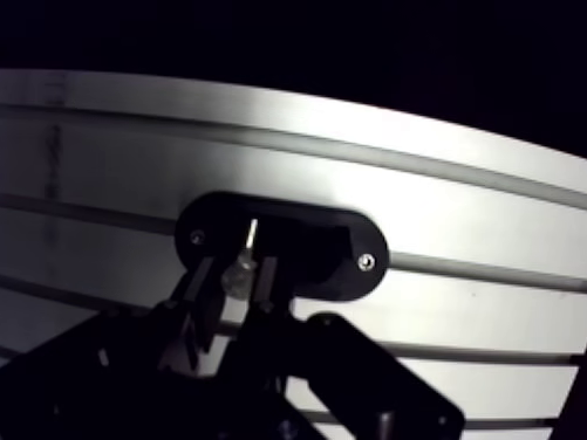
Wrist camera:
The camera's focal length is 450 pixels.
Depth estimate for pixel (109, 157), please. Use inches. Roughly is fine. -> About 8 inches.
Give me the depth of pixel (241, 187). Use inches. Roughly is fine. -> About 9 inches.
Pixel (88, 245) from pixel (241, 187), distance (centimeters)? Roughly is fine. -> About 9 centimeters.
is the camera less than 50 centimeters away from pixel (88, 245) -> Yes.
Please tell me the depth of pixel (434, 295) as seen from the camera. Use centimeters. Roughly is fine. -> About 23 centimeters.
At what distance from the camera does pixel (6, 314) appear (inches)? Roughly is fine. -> About 9 inches.
